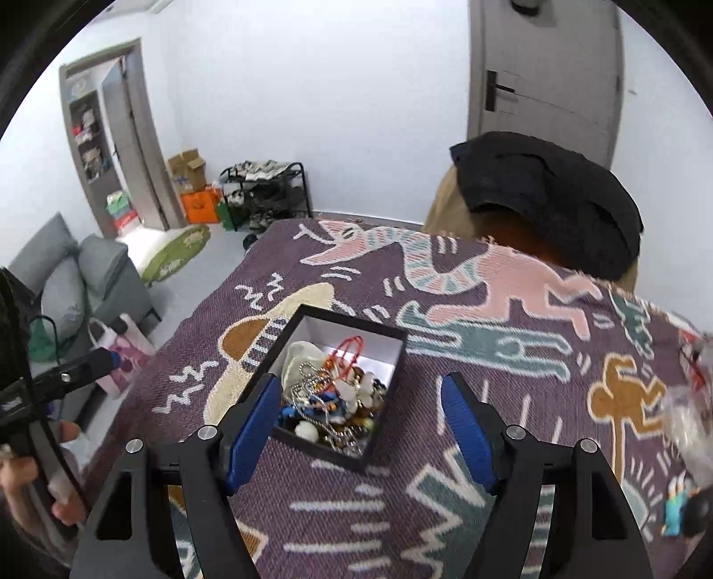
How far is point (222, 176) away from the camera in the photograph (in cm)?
163.5

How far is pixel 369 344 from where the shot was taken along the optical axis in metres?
0.255

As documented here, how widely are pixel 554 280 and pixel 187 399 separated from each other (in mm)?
492

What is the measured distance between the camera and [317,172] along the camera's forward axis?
1661mm

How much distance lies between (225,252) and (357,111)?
4.293 feet

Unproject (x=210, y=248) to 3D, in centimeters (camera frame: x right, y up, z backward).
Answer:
(-115.7, 44.7, -185.2)

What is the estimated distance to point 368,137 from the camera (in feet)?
4.566

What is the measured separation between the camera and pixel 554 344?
269 millimetres

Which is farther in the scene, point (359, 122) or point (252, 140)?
point (252, 140)

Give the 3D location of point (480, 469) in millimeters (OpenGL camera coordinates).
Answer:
(36, -50, -67)

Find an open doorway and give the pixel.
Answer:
(106, 138)

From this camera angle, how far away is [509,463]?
0.061 m

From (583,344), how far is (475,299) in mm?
163

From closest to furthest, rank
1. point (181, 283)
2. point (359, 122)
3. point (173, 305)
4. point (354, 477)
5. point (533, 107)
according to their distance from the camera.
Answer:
point (354, 477) < point (533, 107) < point (359, 122) < point (173, 305) < point (181, 283)

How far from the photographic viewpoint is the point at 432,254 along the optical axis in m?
0.380

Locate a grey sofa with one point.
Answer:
[84,280]

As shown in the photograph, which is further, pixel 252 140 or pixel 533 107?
pixel 252 140

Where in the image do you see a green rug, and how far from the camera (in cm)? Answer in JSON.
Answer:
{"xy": [176, 254], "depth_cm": 186.2}

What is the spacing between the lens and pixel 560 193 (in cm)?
41.7

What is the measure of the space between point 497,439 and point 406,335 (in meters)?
0.154
